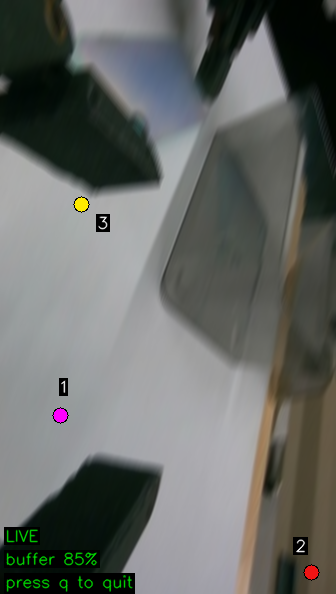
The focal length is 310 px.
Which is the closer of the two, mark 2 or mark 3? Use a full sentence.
Weighing mark 2 against mark 3 for camera distance, the nearer is mark 3.
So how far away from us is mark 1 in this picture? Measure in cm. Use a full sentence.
The camera is separated from mark 1 by 17.4cm.
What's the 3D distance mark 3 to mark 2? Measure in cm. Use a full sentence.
Measured in 3D, the distance from mark 3 to mark 2 is 138.9cm.
